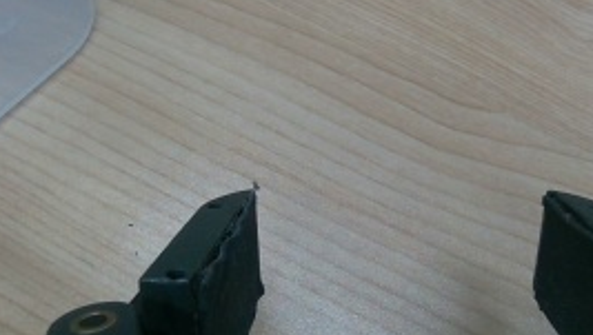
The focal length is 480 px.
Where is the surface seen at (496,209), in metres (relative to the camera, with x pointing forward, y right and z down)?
(0.136, 0.059, 0.012)

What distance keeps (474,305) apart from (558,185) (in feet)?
0.162

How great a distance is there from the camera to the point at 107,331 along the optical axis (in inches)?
2.57

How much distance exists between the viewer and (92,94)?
15.9cm

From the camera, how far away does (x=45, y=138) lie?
0.494 feet

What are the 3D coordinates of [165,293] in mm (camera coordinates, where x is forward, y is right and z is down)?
(67, -17, 17)

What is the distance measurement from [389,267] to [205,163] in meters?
0.061

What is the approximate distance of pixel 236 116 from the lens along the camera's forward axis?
0.154m

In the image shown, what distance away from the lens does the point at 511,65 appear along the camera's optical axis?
0.540 feet

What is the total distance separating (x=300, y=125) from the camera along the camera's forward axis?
152 mm

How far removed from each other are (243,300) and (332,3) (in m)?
0.128

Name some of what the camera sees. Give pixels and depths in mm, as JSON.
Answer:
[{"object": "table", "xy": [509, 61], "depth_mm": 166}]

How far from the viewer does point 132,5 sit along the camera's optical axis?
0.179 meters

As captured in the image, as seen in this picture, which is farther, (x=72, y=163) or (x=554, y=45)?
(x=554, y=45)

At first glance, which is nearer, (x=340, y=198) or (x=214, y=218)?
(x=214, y=218)

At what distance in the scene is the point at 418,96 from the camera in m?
0.157

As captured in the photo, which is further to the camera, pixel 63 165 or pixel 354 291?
pixel 63 165
